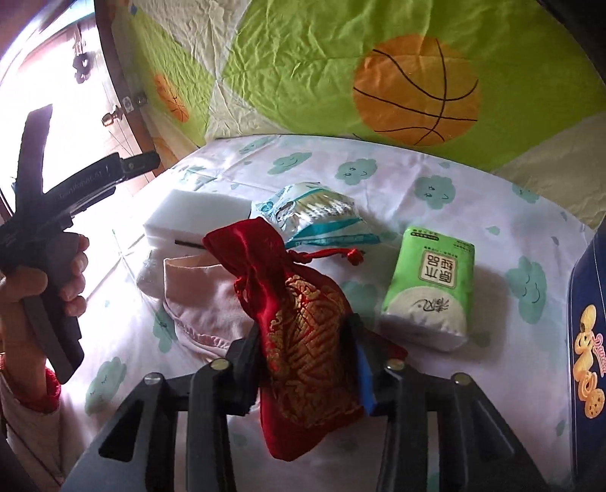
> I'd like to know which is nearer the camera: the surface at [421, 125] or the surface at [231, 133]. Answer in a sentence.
Of the surface at [421, 125] and the surface at [231, 133], the camera is closer to the surface at [421, 125].
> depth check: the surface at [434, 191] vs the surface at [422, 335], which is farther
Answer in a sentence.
Depth comparison of the surface at [434, 191] and the surface at [422, 335]: the farther is the surface at [434, 191].
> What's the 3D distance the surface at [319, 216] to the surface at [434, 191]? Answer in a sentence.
As the crow flies, the surface at [319, 216] to the surface at [434, 191] is 0.144m.
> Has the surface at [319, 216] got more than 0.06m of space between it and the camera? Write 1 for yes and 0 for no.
1
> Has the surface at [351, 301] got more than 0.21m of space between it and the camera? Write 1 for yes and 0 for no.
0
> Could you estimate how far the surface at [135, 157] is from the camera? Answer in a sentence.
Looking through the camera, the surface at [135, 157] is about 0.137m away.
